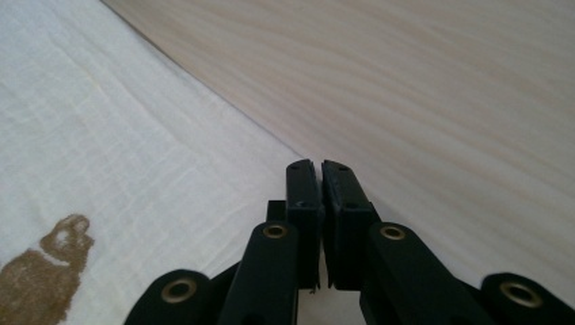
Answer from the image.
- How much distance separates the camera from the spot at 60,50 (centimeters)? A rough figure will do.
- 19 cm.
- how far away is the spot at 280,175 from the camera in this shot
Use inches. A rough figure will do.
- 6 in.
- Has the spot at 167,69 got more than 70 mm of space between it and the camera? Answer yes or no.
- Yes.
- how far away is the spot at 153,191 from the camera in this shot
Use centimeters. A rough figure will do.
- 14 cm.
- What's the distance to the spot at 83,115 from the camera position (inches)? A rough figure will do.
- 7 in.
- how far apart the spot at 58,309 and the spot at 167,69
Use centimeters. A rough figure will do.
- 13 cm.
